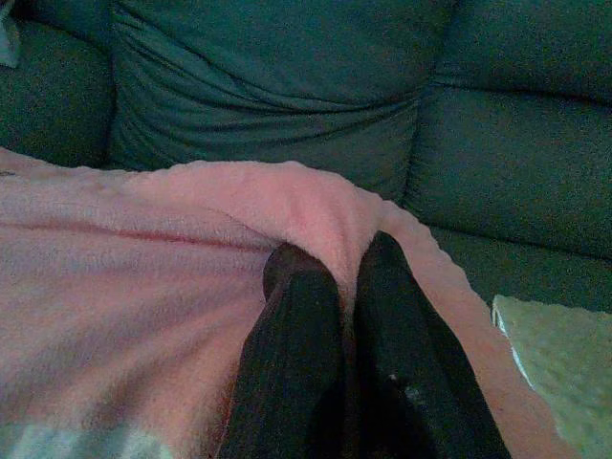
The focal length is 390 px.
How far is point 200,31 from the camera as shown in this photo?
511 mm

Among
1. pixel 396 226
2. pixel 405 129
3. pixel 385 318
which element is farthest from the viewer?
pixel 405 129

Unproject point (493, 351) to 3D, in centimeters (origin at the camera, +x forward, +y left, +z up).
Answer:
(10.4, -5.1, -3.4)

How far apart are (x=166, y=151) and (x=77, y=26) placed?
0.789 ft

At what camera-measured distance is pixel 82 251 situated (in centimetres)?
10.4

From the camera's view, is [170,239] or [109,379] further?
[170,239]

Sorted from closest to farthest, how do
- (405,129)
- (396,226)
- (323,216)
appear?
(323,216) < (396,226) < (405,129)

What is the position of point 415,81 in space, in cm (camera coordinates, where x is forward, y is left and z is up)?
(57.8, -16.4, 21.7)

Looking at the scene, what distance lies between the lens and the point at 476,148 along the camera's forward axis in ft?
1.969

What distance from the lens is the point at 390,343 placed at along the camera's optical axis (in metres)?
0.062

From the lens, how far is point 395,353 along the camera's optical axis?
6.0 cm

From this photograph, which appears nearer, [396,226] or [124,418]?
[124,418]

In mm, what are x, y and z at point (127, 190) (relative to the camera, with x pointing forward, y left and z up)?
(124, 58, 11)

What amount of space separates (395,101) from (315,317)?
0.576m

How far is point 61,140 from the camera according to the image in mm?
513

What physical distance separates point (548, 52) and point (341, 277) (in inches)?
24.95

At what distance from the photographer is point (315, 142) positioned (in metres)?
0.579

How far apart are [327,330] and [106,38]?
0.684 meters

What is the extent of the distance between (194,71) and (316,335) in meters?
0.546

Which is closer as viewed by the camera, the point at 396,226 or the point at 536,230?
the point at 396,226

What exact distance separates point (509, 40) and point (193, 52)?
1.457 feet

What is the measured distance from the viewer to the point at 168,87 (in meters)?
0.545

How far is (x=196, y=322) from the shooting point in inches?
3.64
